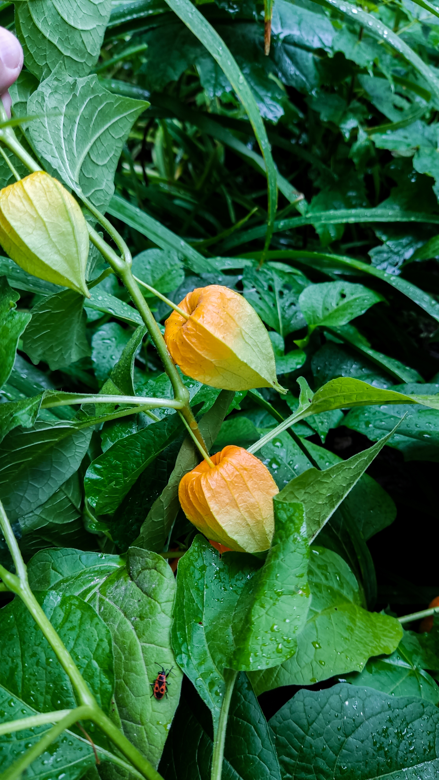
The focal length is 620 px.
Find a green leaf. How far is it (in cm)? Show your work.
Pixel: (241, 607)
Opposite edges: (192, 682), (301, 508)
Apparent span = √((301 − 192)² + (682 − 508)²) = 205 px
Actual span ≈ 6.6 cm
Distance = focal length × actual span ÷ apparent span = 620 × 6.6 ÷ 205 = 20.0 cm
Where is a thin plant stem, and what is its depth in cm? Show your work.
Pixel: (112, 399)
Opposite edges: (41, 401), (182, 402)
Apparent span = √((182 − 41)² + (402 − 401)²) = 141 px
Actual span ≈ 4.9 cm
Distance = focal length × actual span ÷ apparent span = 620 × 4.9 ÷ 141 = 21.5 cm
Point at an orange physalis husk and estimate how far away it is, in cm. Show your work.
Pixel: (221, 341)
Opposite edges: (179, 303), (285, 391)
Apparent span = √((285 − 179)² + (391 − 303)²) = 138 px
Actual span ≈ 4.6 cm
Distance = focal length × actual span ÷ apparent span = 620 × 4.6 ÷ 138 = 20.7 cm
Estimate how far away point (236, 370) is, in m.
0.21
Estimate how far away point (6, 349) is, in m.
0.20
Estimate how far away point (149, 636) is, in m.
0.20
